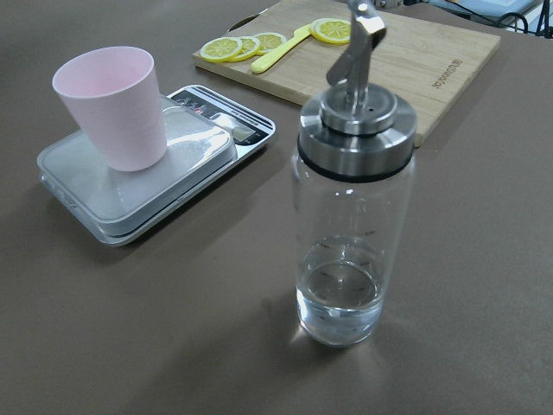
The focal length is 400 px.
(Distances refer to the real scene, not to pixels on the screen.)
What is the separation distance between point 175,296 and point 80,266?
0.301 feet

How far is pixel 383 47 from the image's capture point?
508 millimetres

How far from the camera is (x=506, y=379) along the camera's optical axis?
25.0 cm

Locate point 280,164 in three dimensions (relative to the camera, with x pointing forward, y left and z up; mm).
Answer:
(400, -3, 42)

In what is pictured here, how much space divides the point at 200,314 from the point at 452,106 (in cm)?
34.2

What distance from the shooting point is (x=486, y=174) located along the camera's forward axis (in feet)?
1.213

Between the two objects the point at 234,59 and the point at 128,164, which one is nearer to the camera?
the point at 128,164

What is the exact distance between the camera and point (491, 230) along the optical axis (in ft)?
1.071

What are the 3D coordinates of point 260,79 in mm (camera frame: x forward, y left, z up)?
(483, 21, 153)

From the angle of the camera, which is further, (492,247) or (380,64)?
(380,64)

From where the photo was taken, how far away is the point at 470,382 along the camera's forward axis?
0.250 meters

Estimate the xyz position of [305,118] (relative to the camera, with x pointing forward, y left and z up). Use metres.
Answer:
(0.175, -0.012, 0.038)

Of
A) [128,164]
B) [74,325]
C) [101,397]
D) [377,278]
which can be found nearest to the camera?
[377,278]

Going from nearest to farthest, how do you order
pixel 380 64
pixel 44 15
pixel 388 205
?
pixel 388 205 < pixel 380 64 < pixel 44 15

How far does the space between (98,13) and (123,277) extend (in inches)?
23.00

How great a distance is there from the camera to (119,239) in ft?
1.066

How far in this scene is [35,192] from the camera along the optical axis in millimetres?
400

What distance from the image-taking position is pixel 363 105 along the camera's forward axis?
0.166 m

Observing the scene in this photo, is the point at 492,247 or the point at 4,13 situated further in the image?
the point at 4,13

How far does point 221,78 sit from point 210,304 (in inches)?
12.92

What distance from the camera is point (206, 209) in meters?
0.367

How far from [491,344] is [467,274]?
5.4cm

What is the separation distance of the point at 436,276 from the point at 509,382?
0.270ft
